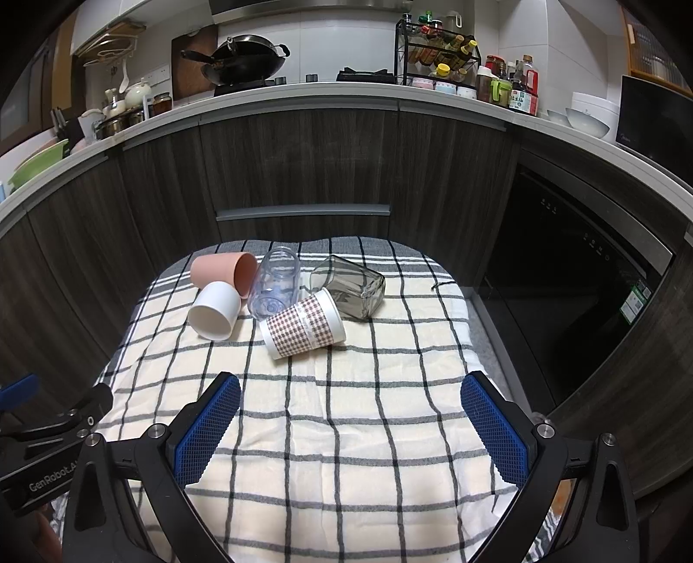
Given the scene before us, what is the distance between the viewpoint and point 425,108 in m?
0.61

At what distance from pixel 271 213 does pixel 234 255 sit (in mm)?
497

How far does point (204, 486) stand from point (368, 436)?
190mm

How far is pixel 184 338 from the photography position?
1.148ft

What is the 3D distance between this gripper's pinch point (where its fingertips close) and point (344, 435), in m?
0.17

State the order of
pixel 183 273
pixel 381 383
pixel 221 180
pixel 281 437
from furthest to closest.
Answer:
1. pixel 221 180
2. pixel 183 273
3. pixel 381 383
4. pixel 281 437

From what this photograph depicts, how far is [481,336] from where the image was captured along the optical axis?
3.207ft

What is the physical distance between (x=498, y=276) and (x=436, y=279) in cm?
58.5

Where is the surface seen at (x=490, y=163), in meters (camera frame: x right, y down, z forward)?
(0.462, -0.440, 0.714)

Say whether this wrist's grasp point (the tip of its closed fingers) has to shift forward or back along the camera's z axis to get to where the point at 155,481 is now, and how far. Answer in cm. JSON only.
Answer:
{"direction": "back", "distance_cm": 8.8}

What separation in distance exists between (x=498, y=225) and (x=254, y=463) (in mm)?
989

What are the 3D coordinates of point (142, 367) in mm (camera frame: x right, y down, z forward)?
(-308, 104, 298)

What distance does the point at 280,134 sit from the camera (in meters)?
0.66

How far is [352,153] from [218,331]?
62.9cm

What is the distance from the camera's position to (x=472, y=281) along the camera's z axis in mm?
1056

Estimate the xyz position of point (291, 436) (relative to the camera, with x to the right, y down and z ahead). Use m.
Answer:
(-0.064, 0.150, 0.256)

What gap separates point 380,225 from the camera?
0.88 m

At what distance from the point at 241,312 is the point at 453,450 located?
0.35 meters

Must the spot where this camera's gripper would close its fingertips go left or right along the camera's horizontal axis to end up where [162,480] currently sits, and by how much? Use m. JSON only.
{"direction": "left", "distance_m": 0.049}

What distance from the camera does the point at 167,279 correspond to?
456 millimetres

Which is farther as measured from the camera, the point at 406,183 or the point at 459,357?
the point at 406,183

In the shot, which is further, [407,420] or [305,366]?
[305,366]

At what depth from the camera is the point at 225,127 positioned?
61.6cm

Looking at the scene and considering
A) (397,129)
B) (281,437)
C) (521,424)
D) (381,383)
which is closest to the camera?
(521,424)

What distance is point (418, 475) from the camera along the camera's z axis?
224 millimetres

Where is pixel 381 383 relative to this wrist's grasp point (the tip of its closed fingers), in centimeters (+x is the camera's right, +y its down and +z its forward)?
(3.6, 6.8, 18.3)

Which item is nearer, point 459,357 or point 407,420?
point 407,420
